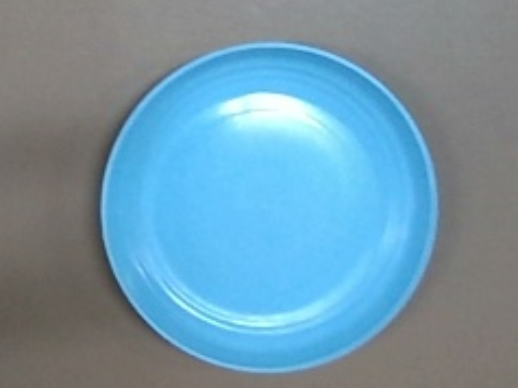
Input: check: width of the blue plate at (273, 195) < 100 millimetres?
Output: no
